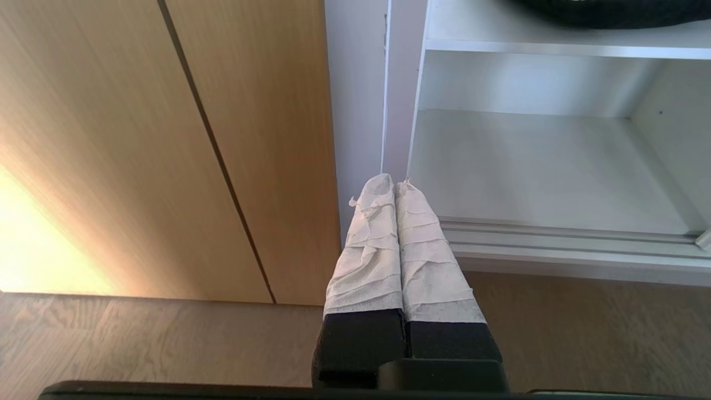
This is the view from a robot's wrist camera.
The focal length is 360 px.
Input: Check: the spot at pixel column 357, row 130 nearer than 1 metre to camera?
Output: yep
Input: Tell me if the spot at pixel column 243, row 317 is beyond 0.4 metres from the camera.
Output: yep
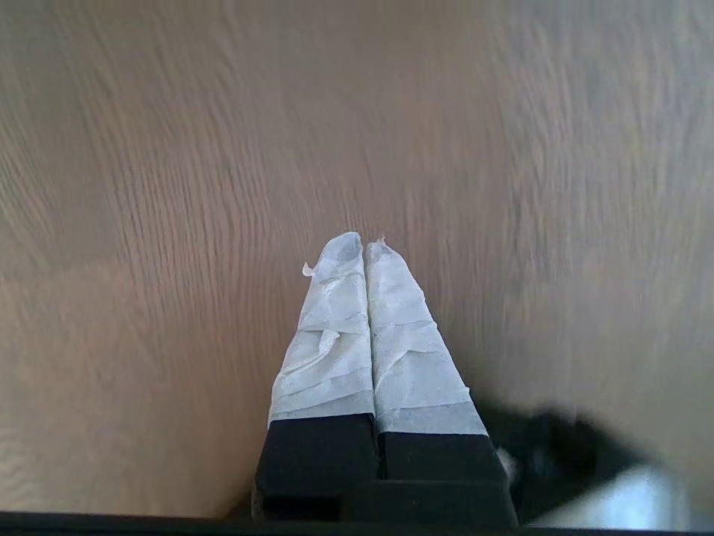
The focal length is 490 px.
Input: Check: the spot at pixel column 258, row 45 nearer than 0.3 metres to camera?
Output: nope
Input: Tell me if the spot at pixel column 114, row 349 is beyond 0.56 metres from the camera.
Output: nope
